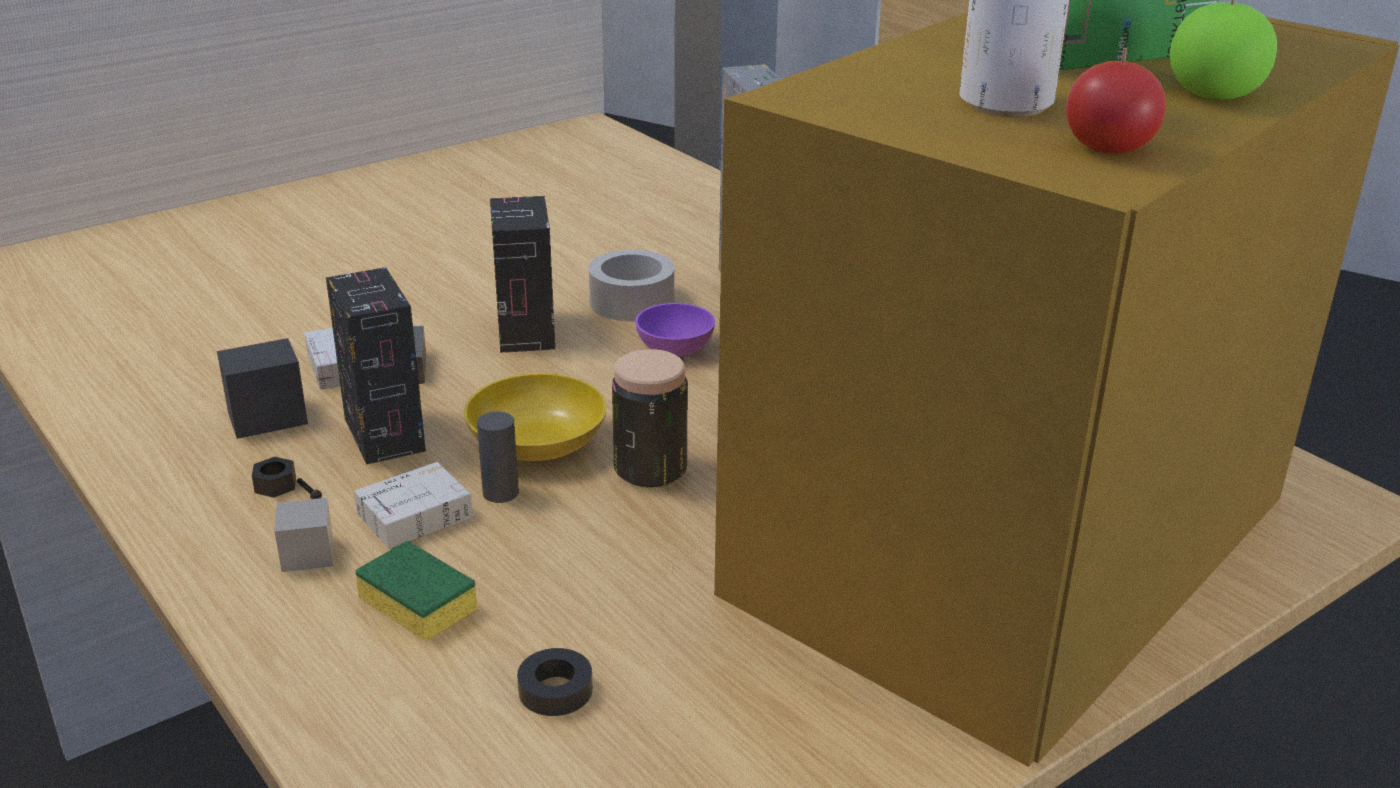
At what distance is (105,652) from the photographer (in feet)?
7.299

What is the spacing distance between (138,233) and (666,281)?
0.765 meters

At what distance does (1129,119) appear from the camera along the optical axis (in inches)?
35.21

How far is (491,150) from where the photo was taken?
7.271 feet

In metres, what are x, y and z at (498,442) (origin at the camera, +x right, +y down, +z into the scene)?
(-0.192, 0.046, 1.332)

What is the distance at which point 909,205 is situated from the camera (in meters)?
0.945

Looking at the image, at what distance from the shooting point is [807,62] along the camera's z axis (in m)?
4.558

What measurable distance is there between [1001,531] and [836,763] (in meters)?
0.226

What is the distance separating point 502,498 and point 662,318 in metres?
0.388

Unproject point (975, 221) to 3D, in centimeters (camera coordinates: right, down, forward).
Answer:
(18.0, -11.3, 91.4)

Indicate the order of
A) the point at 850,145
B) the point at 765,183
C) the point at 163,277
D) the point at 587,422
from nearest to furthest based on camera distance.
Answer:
the point at 850,145, the point at 765,183, the point at 587,422, the point at 163,277

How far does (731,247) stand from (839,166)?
0.131 meters

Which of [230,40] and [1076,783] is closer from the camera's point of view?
[230,40]

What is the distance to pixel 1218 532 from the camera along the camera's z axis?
1.250 metres

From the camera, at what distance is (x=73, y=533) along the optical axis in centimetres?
210.8

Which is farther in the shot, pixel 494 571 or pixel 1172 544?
pixel 494 571

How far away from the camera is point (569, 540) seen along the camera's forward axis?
131.5 cm
